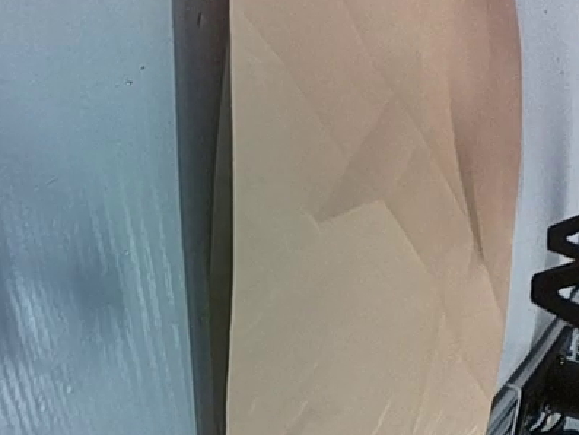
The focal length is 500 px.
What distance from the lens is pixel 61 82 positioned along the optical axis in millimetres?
110

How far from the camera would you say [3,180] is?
102mm

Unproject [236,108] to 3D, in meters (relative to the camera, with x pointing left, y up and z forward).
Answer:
(0.016, 0.034, 0.152)

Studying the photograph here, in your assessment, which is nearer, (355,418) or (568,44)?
(355,418)

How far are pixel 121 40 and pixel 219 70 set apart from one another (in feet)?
0.11

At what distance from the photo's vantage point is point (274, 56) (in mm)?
160

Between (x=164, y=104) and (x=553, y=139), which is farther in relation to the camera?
(x=553, y=139)

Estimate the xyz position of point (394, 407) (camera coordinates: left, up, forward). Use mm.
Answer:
(-61, -104, 260)

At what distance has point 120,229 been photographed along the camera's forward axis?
0.417ft

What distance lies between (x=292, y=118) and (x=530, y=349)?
43.9cm

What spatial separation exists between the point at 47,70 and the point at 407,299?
0.658 ft

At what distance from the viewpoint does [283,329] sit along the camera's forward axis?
0.593ft

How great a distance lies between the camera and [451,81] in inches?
10.11

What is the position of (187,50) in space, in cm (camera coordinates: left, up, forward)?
(2.8, 4.8, 13.5)

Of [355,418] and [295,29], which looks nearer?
[295,29]

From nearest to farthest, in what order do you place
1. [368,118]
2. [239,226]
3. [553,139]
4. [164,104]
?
[164,104] < [239,226] < [368,118] < [553,139]

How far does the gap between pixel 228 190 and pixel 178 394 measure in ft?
0.22

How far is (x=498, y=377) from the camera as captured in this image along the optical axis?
409 millimetres

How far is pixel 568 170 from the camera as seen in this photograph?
1.652ft

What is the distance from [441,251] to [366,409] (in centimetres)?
9.5

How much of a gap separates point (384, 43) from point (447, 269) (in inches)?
5.36

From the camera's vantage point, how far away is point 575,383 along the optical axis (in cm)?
47.4

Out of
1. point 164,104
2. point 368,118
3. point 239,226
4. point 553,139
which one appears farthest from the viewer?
point 553,139
